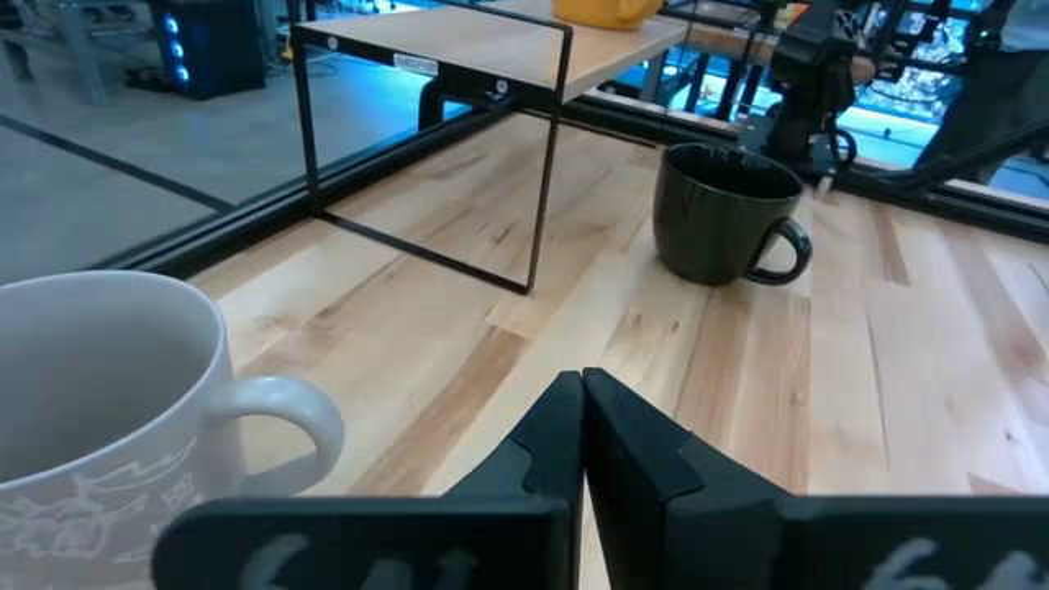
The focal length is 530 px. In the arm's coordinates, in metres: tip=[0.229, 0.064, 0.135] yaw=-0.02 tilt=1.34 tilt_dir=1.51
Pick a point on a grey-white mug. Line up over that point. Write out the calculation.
Grey-white mug: at (99, 408)
Spot straight below the gripper: below the image
Gap right in the image ≈ -0.182 m
Gap up in the image ≈ 0.082 m
Image right, in the arm's axes = (cos(yaw), sin(yaw)) = (cos(-0.02), sin(-0.02)) = (1.000, -0.020)
Image up, in the arm's axes = (-sin(yaw), cos(yaw)) = (0.020, 1.000)
Move = gap right * image right + gap up * image up = -0.182 * (1.000, -0.020) + 0.082 * (0.020, 1.000) = (-0.180, 0.086) m
Target = tip + move = (0.229, 0.064) + (-0.180, 0.086) = (0.049, 0.150) m
Distance to move = sqrt((-0.180)^2 + 0.086^2) = 0.199 m
Lined up to begin with (within 0.02 m)? 0.199 >= 0.02, so no
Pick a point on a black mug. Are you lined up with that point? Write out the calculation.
Black mug: at (720, 213)
Spot straight below the gripper: below the image
Gap right in the image ≈ 0.138 m
Gap up in the image ≈ 0.275 m
Image right, in the arm's axes = (cos(yaw), sin(yaw)) = (cos(-0.02), sin(-0.02)) = (1.000, -0.020)
Image up, in the arm's axes = (-sin(yaw), cos(yaw)) = (0.020, 1.000)
Move = gap right * image right + gap up * image up = 0.138 * (1.000, -0.020) + 0.275 * (0.020, 1.000) = (0.144, 0.272) m
Target = tip + move = (0.229, 0.064) + (0.144, 0.272) = (0.373, 0.336) m
Distance to move = sqrt(0.144^2 + 0.272^2) = 0.308 m
Lined up (within 0.02 m)? 0.308 >= 0.02, so no
